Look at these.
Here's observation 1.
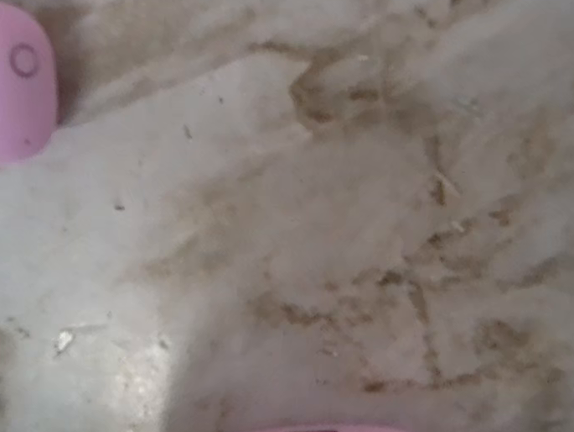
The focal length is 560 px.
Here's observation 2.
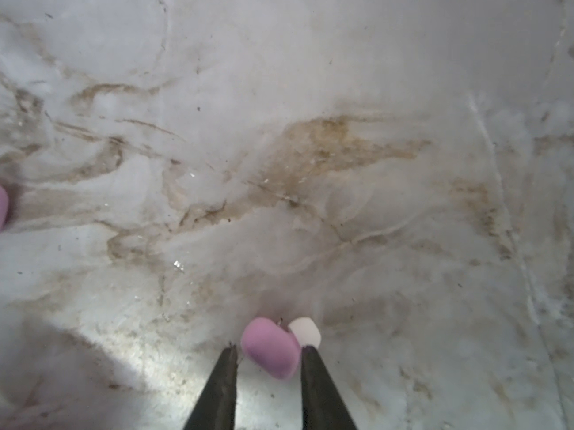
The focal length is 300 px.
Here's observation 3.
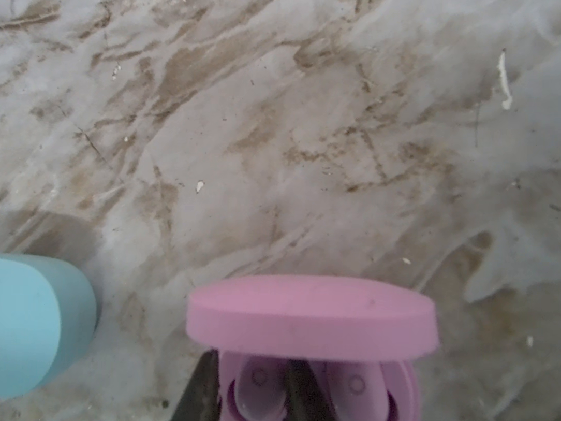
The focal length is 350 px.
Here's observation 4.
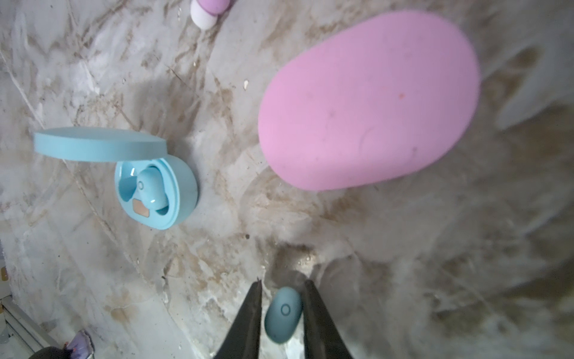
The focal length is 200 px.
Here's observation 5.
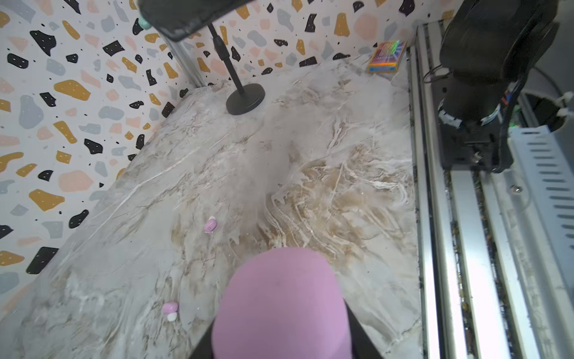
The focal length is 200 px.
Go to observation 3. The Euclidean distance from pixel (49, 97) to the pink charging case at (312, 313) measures 5.5 inches.
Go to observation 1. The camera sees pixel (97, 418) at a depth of 4.2 inches.
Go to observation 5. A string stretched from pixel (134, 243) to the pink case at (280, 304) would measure 17.5 inches.
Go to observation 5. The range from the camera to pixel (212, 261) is 12.5 inches.
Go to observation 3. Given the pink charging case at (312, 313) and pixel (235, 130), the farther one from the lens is pixel (235, 130).
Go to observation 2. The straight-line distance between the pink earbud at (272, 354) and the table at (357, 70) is 4.0 inches.
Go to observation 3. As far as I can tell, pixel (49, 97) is 5.4 inches from the camera.
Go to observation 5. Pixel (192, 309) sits 11.2 inches from the camera.
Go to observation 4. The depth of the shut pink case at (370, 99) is 2.1 inches.
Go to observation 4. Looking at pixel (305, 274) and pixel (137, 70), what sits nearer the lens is pixel (305, 274).
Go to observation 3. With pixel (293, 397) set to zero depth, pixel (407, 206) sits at 1.5 inches.
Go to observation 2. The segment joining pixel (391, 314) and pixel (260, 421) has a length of 2.5 inches.
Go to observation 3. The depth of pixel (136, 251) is 5.2 inches.
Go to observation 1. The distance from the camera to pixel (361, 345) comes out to 3.9 inches.
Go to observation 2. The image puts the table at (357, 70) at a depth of 4.4 inches.
